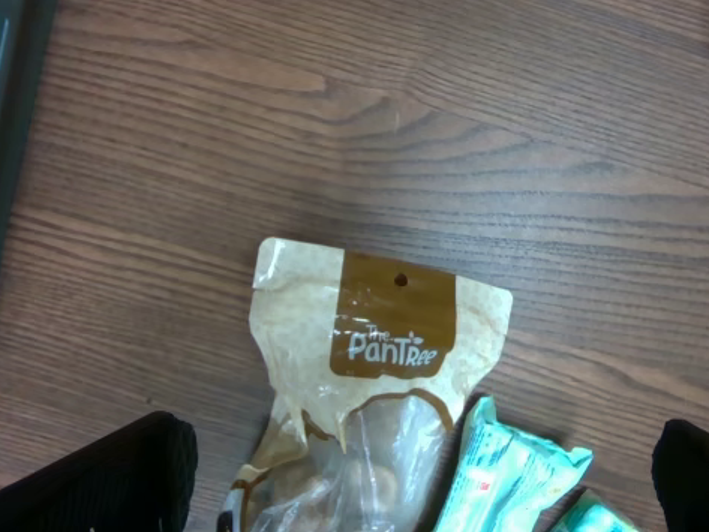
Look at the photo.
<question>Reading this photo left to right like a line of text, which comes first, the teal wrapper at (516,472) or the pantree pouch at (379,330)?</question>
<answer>the pantree pouch</answer>
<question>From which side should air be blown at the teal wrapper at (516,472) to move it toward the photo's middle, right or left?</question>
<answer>right</answer>
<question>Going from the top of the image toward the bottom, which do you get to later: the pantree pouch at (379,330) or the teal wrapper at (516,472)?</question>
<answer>the teal wrapper</answer>
